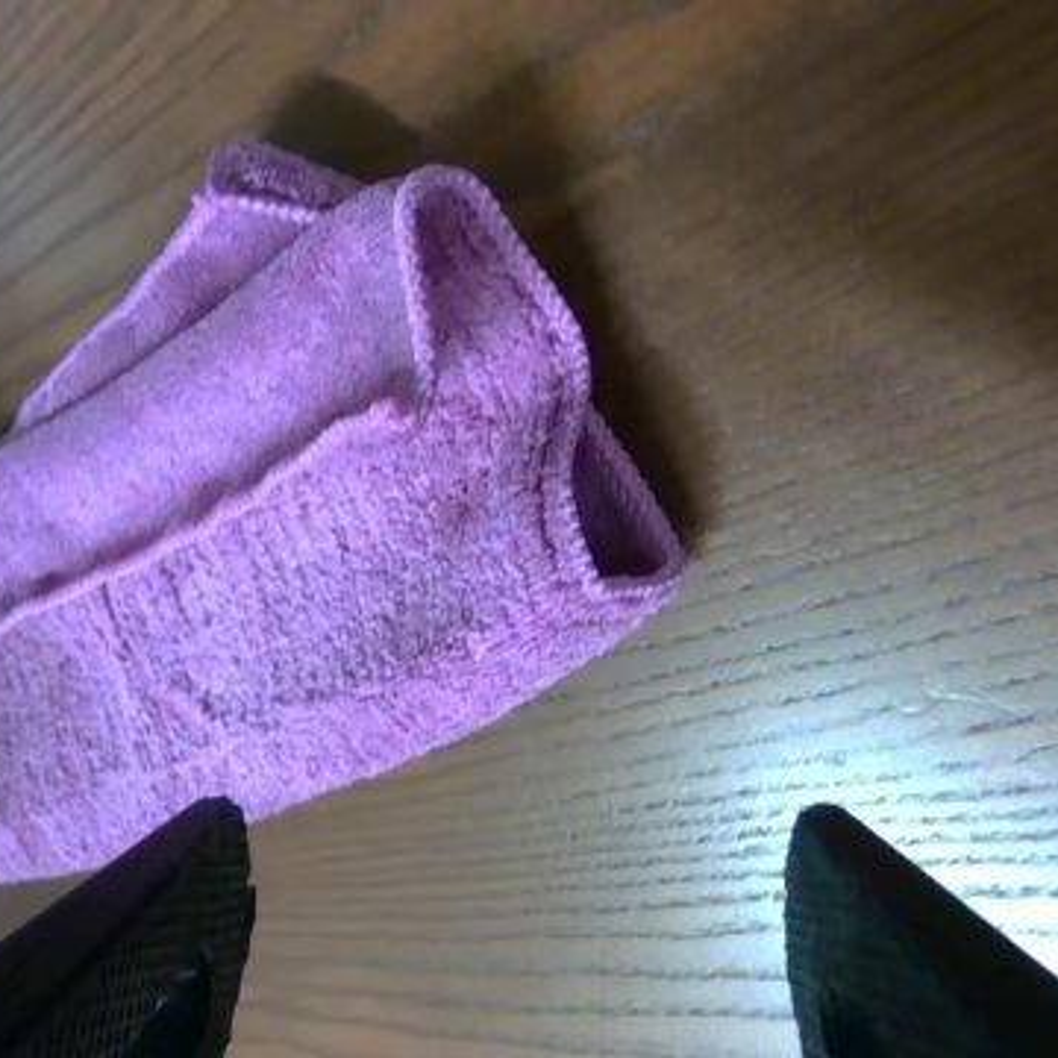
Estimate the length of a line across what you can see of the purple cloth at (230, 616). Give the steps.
Real span: about 12.4 cm
Edge pixels: (73, 352), (333, 789)
Span in the image = sqrt((333 - 73)^2 + (789 - 352)^2) = 508 px
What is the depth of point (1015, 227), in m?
0.14
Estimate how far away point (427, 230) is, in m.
0.17
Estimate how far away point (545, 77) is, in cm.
17.2
